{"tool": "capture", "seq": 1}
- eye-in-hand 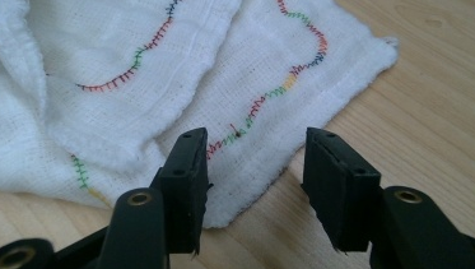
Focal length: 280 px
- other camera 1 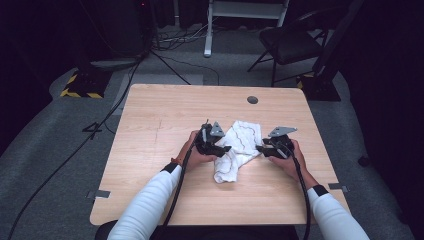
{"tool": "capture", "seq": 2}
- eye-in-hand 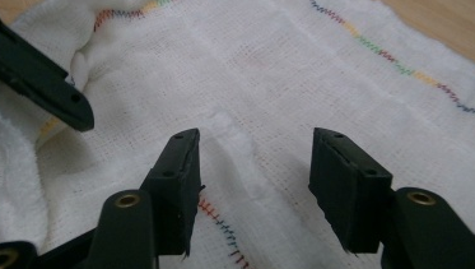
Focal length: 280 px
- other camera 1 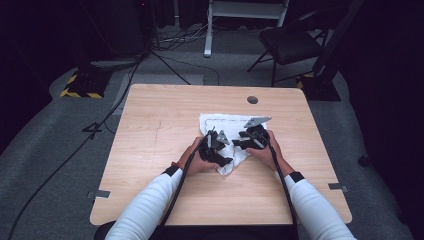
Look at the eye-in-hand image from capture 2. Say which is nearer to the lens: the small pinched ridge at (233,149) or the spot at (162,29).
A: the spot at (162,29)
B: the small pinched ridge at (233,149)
B
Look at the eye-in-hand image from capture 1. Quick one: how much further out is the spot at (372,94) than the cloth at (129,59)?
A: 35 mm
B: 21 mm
A
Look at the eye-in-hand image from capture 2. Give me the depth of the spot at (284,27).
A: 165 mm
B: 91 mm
A
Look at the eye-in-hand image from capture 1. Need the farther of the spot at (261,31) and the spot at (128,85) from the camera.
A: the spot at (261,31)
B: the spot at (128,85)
A
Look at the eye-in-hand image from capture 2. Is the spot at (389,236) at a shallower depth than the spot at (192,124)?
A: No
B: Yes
B
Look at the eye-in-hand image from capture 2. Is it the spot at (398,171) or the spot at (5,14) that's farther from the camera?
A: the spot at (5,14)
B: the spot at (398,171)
A
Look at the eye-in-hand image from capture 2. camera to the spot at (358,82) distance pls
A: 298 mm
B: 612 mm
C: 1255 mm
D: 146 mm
D
